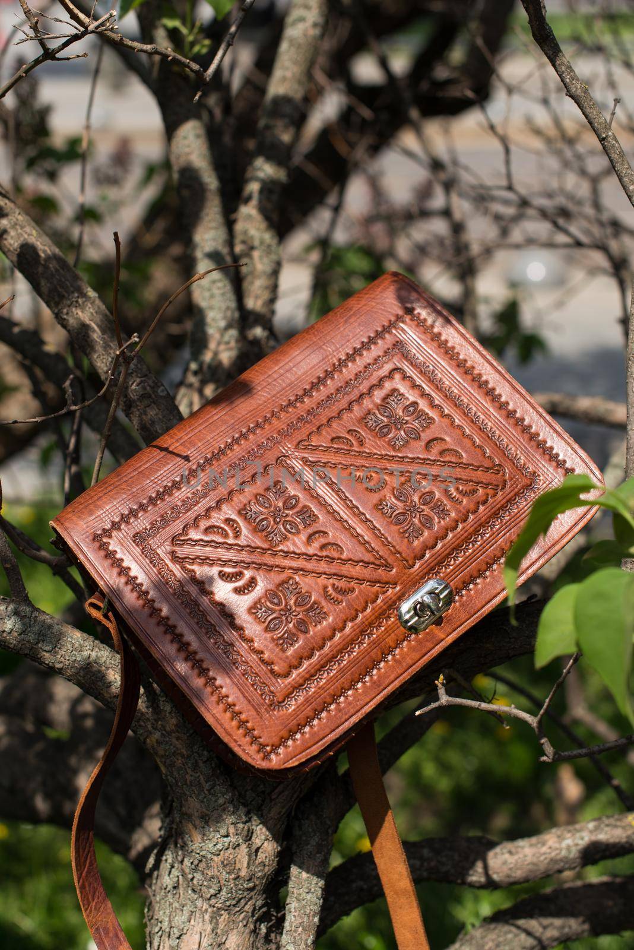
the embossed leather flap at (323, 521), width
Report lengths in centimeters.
About 28.1 centimeters
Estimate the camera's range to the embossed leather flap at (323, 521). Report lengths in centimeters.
About 76.9 centimeters
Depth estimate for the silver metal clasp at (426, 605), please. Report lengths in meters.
About 0.754 meters
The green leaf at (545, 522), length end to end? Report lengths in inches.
About 2.4 inches
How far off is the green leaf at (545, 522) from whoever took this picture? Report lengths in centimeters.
About 58.0 centimeters
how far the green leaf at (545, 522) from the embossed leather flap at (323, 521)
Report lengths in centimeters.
About 21.6 centimeters
